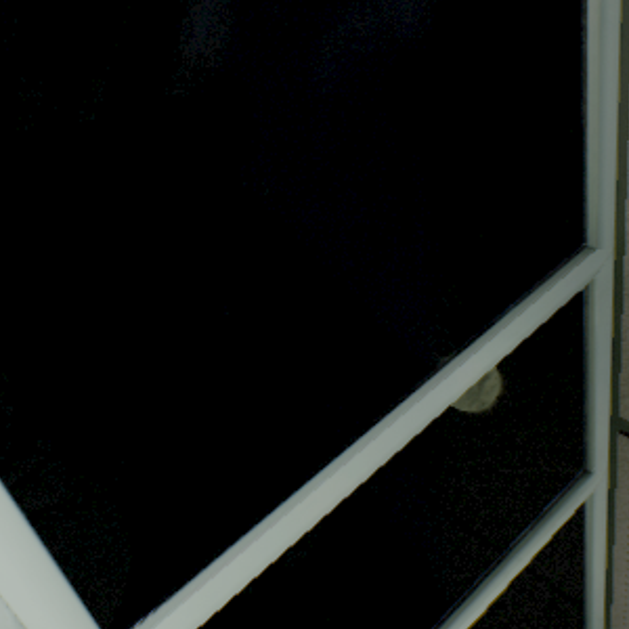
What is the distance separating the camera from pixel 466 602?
168 centimetres

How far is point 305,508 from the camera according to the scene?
3.66 feet

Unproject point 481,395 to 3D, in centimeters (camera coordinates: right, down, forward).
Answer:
(32, 16, 143)

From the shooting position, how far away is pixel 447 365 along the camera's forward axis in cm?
128

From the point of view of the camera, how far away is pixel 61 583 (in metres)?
0.83

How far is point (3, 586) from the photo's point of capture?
0.77 m

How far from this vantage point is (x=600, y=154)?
53.5 inches

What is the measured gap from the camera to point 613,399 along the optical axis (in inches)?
70.5

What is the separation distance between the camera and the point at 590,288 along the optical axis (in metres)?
1.55

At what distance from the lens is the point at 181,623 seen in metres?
1.01
